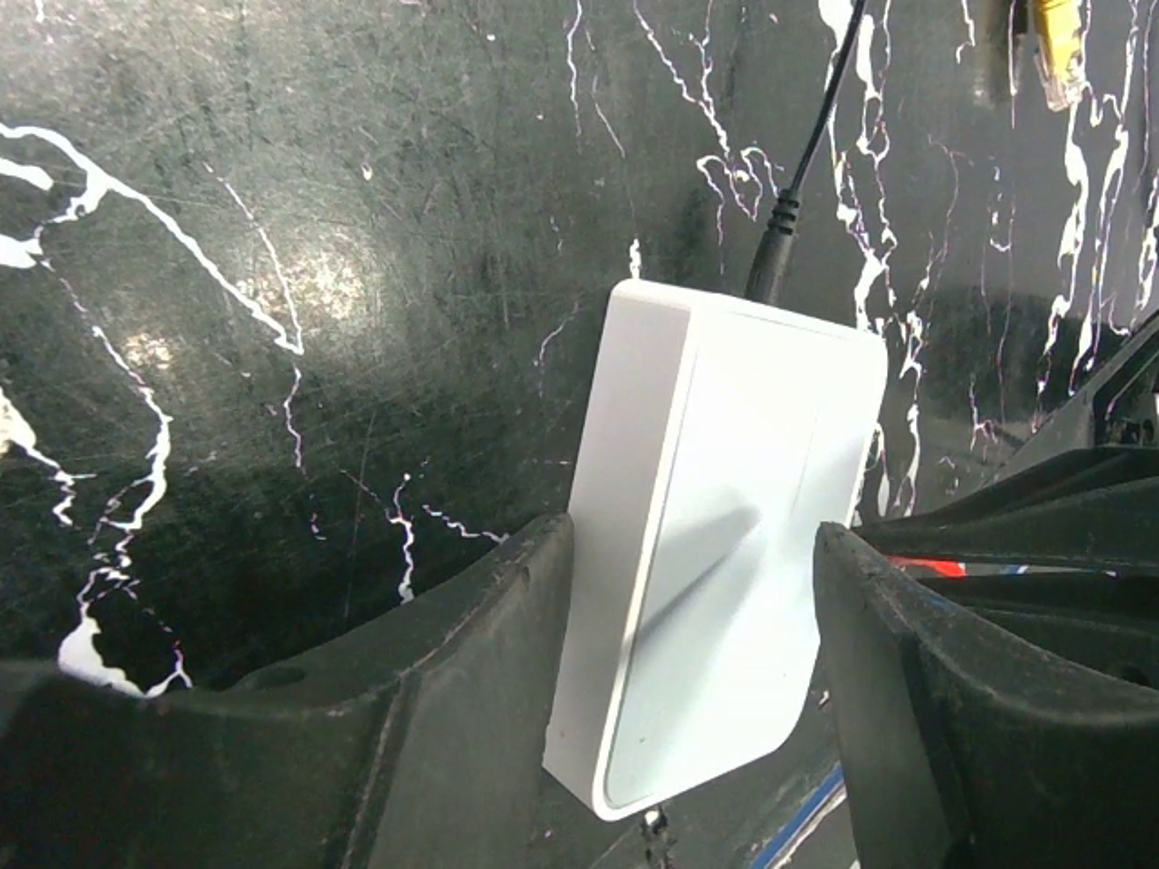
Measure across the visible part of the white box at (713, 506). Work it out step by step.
Actual size ~ 10.1 cm
Opposite edges: (651, 806), (755, 304)
Size in the image = sqrt((755 - 651)**2 + (806 - 304)**2) = 513 px
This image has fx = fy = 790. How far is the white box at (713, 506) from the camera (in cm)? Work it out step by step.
Distance from the camera = focal length * actual size / size in the image = 790 * 10.1 / 513 = 15.6 cm
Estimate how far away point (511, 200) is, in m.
0.126
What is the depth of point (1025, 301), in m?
0.287
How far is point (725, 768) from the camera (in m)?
0.175
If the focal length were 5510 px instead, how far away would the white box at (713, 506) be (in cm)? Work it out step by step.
Distance from the camera = focal length * actual size / size in the image = 5510 * 10.1 / 513 = 108.5 cm
